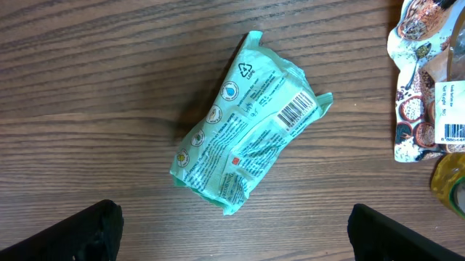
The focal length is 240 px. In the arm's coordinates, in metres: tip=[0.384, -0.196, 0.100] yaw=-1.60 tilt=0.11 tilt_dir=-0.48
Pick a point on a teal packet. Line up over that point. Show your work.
Teal packet: at (267, 104)
Spot straight below the gripper: (226, 142)
Error right in the picture ~ 0.027 m
Error up in the picture ~ 0.025 m
Picture right, in the arm's axes = (cos(yaw), sin(yaw)) = (cos(-1.60), sin(-1.60)) = (-0.029, -1.000)
Picture up, in the arm's axes = (-sin(yaw), cos(yaw)) = (1.000, -0.029)
Move = error right * picture right + error up * picture up = 0.027 * (-0.029, -1.000) + 0.025 * (1.000, -0.029) = (0.024, -0.028) m
Target = tip + move = (0.384, -0.196) + (0.024, -0.028) = (0.408, -0.224) m
Length of the move = sqrt(0.024**2 + (-0.028)**2) = 0.037 m
Lined up before moving (within 0.02 m)? 0.037 >= 0.02, so no
